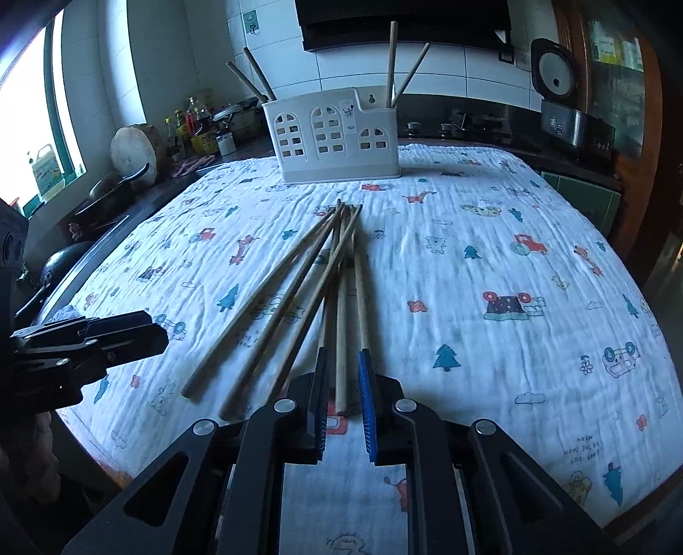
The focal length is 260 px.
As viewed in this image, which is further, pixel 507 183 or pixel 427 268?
pixel 507 183

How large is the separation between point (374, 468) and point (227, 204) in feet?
1.332

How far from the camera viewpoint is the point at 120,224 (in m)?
0.557

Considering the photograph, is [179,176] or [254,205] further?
[179,176]

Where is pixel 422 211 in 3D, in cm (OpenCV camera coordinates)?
(9.1, -8.8, 27.0)

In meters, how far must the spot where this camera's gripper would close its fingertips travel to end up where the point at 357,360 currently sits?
0.024

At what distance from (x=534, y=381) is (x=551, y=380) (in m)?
0.014

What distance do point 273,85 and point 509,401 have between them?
1396mm

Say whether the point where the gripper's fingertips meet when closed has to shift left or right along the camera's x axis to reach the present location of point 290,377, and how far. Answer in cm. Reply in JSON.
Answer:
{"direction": "left", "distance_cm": 3.0}

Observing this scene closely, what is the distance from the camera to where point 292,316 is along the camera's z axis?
185 millimetres

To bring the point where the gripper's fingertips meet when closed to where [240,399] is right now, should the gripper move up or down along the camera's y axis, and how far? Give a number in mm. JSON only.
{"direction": "down", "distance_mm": 29}

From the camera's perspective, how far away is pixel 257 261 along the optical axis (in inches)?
9.55

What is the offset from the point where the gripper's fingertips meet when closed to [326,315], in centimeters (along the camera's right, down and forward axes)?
(-1.0, -2.0, 4.5)

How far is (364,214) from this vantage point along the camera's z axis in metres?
0.277

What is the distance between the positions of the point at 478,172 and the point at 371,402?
1.402 ft

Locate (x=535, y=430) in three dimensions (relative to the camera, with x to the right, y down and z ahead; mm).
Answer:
(106, 75, 98)

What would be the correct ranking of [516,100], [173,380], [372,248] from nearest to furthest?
[173,380] < [372,248] < [516,100]

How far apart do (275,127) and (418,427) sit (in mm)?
409

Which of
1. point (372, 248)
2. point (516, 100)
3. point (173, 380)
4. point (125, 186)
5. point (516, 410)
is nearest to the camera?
point (516, 410)

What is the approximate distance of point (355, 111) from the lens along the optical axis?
0.971 feet

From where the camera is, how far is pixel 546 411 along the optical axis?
0.338 ft

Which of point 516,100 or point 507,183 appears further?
point 516,100

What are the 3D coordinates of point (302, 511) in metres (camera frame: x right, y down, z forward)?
(-0.018, 0.106, 0.092)

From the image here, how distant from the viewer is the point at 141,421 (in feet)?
0.426

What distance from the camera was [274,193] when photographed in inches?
14.88

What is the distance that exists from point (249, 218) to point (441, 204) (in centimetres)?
23.9

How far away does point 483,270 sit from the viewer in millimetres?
192
